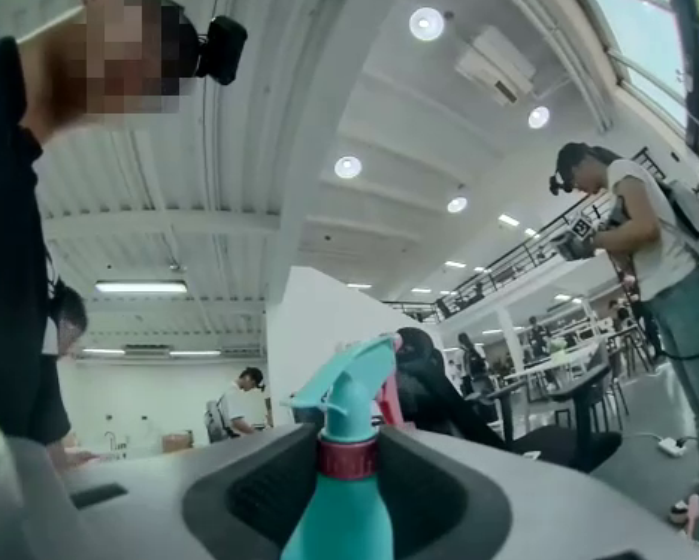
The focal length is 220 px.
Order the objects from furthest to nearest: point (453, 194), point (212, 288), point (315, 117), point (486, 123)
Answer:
1. point (453, 194)
2. point (486, 123)
3. point (212, 288)
4. point (315, 117)

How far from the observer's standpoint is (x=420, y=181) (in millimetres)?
5563

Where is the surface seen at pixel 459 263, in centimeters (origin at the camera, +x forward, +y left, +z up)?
(797.3, -405.5, 68.2)

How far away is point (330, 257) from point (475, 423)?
22.845 feet

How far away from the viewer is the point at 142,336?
3683mm

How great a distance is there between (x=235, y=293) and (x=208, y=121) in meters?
2.483

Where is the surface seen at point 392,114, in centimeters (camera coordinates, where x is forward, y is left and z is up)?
(405.1, -83.1, 331.7)

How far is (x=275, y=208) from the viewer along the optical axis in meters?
2.060

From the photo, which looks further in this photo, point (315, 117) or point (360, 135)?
point (360, 135)

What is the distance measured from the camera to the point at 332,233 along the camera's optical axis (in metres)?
6.572

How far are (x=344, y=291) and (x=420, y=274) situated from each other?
12.956 ft

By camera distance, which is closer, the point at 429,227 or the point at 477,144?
the point at 477,144

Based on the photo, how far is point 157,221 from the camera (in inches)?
65.71

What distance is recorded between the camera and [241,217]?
78.20 inches

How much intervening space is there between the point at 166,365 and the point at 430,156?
7962 millimetres

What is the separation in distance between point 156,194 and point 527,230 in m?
9.447

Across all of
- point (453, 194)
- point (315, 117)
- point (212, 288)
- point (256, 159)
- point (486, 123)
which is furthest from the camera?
point (453, 194)

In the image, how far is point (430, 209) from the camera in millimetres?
6391

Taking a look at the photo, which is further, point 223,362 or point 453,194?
point 453,194

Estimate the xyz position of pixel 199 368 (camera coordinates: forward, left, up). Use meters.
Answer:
(4.492, 3.592, -1.997)

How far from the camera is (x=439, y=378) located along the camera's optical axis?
617 mm

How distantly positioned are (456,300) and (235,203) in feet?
22.978

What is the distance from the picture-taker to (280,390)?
267.9 cm
